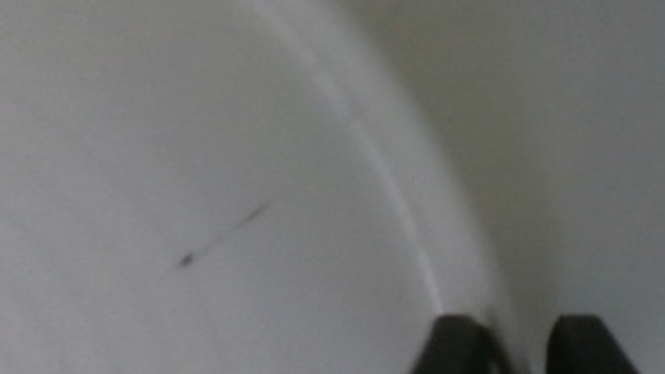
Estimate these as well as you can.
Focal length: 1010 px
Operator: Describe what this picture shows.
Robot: A blurry close-up shows a pale grey surface with a lighter curved rim, a thin dark streak on the left, and two dark gripper tips at the bottom right.
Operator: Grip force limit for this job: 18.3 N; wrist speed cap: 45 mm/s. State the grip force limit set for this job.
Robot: 18.3 N
Operator: What's the distance between the surface at (542, 229) and the spot @ (41, 166)? I need it in m. Digits only.
Robot: 0.062
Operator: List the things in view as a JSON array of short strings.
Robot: ["pale grey surface", "lighter curved rim", "thin dark streak", "two dark gripper tips"]
Operator: What's the camera's distance to the surface at (652, 70)? I need it in m. Digits only.
Robot: 0.116
Operator: Tell me how far into the scene the spot @ (41, 166) sits, measured from the camera. I need it in m. Digits only.
Robot: 0.128
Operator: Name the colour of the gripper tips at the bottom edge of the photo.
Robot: The gripper tips are black or very dark grey.
